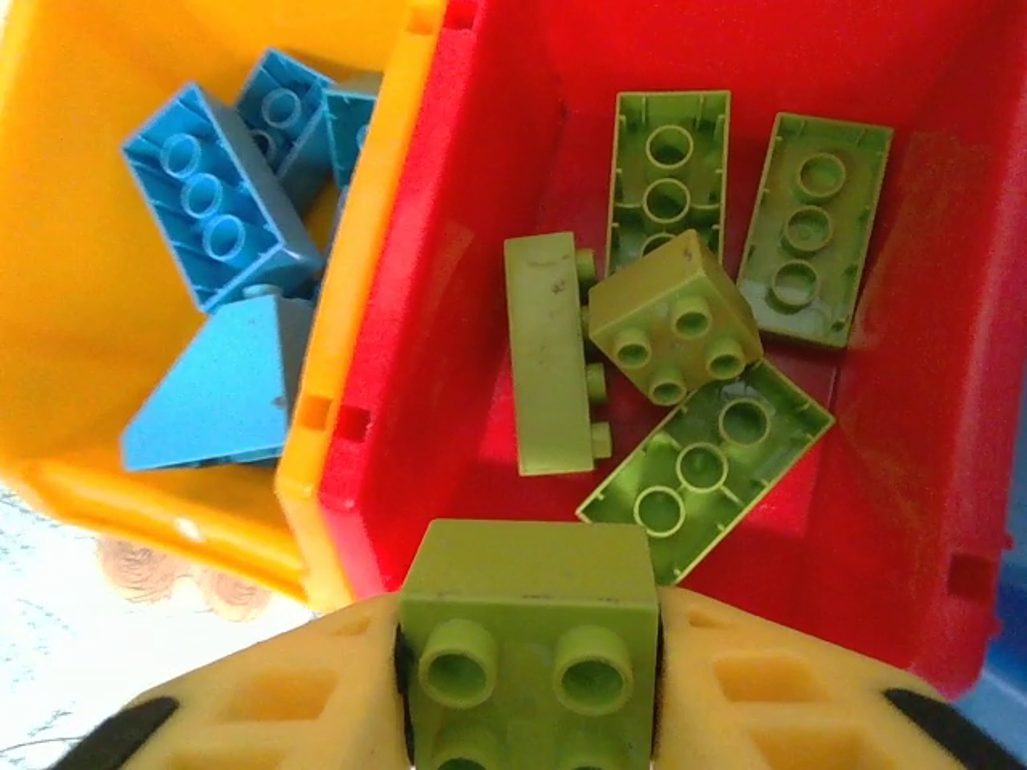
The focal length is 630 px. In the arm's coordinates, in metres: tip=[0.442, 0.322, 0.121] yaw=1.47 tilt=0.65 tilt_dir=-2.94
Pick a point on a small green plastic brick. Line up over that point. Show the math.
Small green plastic brick: pixel (527, 618)
Where the gripper would land: (526, 623)
Offset right in the image ~ 0.005 m
Offset up in the image ~ 0.003 m
Image right, in the arm's axes = (cos(yaw), sin(yaw)) = (cos(1.47), sin(1.47)) = (0.101, 0.995)
Image up, in the arm's axes = (-sin(yaw), cos(yaw)) = (-0.995, 0.101)
Move = offset right * image right + offset up * image up = 0.005 * (0.101, 0.995) + 0.003 * (-0.995, 0.101) = (-0.002, 0.005) m
Goal = tip + move = (0.442, 0.322) + (-0.002, 0.005) = (0.440, 0.327) m
Length of the move = sqrt((-0.002)**2 + 0.005**2) = 0.005 m
Already lined up (within 0.02 m)? 0.005 < 0.02, so yes
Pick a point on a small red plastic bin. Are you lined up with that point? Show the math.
Small red plastic bin: pixel (466, 417)
Where the gripper would land: (526, 623)
Offset right in the image ~ -0.031 m
Offset up in the image ~ 0.040 m
Image right, in the arm's axes = (cos(yaw), sin(yaw)) = (cos(1.47), sin(1.47)) = (0.101, 0.995)
Image up, in the arm's axes = (-sin(yaw), cos(yaw)) = (-0.995, 0.101)
Move = offset right * image right + offset up * image up = -0.031 * (0.101, 0.995) + 0.040 * (-0.995, 0.101) = (-0.043, -0.027) m
Goal = tip + move = (0.442, 0.322) + (-0.043, -0.027) = (0.399, 0.295) m
Length of the move = sqrt((-0.043)**2 + (-0.027)**2) = 0.051 m
Lined up (within 0.02 m)? 0.051 >= 0.02, so no
